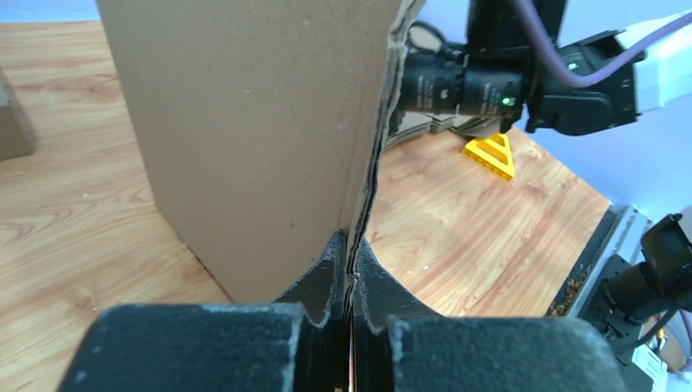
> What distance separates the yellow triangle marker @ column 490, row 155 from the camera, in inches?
25 in
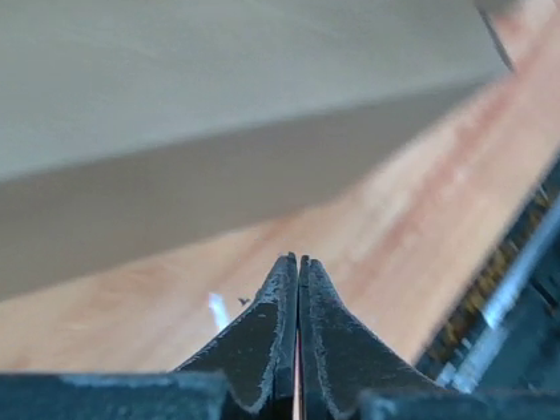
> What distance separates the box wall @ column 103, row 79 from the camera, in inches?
7 in
